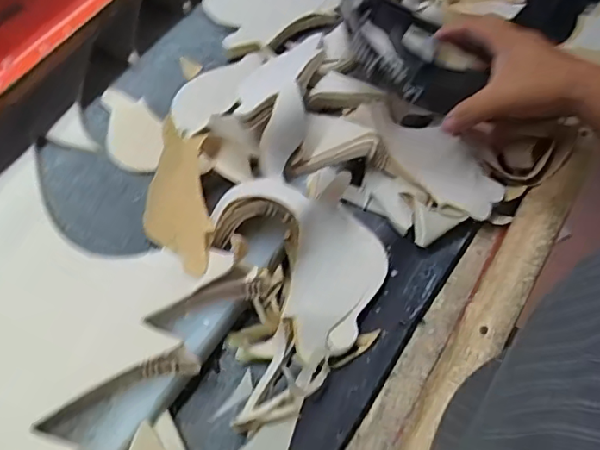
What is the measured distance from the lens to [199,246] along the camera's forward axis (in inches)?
19.67

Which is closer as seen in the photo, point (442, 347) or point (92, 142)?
point (442, 347)

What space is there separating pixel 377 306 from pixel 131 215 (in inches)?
9.82

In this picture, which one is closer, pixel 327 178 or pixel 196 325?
pixel 196 325

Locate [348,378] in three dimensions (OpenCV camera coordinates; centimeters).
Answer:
(4.1, 13.0, 47.7)

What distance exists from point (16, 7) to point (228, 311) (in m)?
0.35

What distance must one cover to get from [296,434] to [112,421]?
6.03 inches

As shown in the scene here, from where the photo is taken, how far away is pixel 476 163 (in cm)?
55.3

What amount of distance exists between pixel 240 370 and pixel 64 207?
0.786 feet

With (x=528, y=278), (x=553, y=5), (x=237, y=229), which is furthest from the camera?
(x=553, y=5)

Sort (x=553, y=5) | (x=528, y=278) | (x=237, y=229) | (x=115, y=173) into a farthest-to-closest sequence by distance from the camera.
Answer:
(x=553, y=5) > (x=115, y=173) > (x=237, y=229) > (x=528, y=278)

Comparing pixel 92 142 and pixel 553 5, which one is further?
pixel 553 5

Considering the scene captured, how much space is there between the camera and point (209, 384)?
0.51 metres

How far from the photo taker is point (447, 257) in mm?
523

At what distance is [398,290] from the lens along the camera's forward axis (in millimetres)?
516

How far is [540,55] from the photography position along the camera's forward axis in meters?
0.47

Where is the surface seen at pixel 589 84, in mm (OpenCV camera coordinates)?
(234, -113, 457)

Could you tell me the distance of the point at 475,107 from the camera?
1.582ft

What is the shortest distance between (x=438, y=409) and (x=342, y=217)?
0.635 feet

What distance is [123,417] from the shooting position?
46.8 cm

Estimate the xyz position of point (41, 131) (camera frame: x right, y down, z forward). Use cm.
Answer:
(-27.4, -9.9, 59.3)

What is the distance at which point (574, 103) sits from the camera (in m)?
0.46

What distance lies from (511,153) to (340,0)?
26.3 cm
